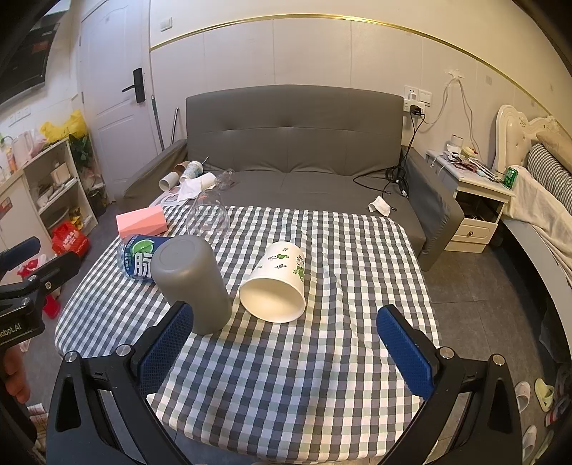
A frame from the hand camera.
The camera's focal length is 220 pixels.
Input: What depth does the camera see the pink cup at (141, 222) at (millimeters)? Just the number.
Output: 339
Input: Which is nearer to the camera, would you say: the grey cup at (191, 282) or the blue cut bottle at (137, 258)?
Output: grey cup
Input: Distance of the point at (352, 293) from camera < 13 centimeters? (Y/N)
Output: N
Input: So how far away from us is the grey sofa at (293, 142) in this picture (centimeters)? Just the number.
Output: 101.1
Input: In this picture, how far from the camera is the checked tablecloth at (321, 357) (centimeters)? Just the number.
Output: 21.0
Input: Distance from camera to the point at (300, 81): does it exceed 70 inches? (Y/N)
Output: N
